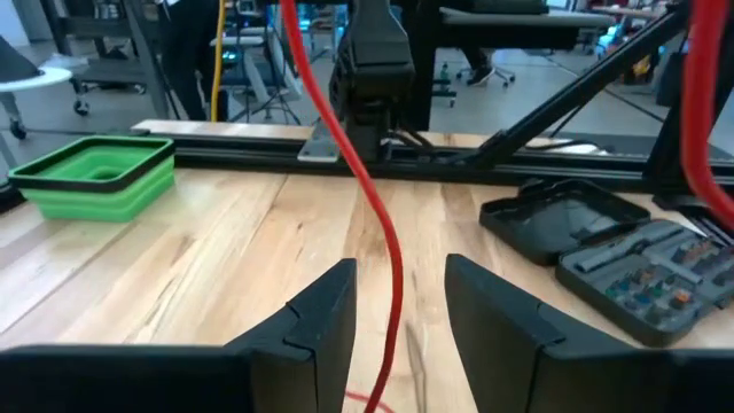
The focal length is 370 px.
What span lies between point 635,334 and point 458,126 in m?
2.743

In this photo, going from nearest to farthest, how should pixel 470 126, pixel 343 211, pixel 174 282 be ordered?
pixel 174 282 → pixel 343 211 → pixel 470 126

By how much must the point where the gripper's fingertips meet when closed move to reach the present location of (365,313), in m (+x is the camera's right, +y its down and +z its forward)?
(-0.014, 0.058, 0.167)

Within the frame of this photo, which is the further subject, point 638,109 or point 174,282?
point 638,109

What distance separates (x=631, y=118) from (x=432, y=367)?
3.712 metres

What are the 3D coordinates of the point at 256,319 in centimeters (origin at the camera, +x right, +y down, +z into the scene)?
(-8.2, 7.9, 26.8)

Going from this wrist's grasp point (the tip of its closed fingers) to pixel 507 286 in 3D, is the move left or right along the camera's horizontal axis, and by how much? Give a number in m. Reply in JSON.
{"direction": "right", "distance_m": 0.021}

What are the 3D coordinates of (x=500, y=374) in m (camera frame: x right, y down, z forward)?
(0.025, 0.032, 0.072)

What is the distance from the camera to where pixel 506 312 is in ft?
0.229

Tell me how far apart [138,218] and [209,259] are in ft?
0.378

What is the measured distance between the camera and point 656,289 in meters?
0.278

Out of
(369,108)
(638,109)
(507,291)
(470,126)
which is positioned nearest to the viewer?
(507,291)

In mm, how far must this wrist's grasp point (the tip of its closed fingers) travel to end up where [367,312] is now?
178

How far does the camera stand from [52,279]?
0.980ft

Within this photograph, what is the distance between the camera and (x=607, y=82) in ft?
1.280

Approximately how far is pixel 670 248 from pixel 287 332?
1.243 ft

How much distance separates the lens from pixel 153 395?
35 millimetres

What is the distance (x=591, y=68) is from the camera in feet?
1.298

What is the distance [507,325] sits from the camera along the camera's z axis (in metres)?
0.068

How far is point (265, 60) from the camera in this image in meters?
2.066

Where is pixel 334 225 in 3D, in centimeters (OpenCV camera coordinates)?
(-3.6, 1.5, 37.5)

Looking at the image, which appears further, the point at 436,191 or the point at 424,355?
the point at 436,191

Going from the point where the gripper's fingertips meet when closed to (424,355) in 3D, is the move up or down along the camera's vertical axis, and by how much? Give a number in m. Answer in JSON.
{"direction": "down", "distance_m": 0.077}

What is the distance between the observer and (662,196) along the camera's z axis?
0.429 meters

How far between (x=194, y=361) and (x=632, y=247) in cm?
37.4

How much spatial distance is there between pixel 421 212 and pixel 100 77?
3026 mm

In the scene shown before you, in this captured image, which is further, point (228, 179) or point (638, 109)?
point (638, 109)
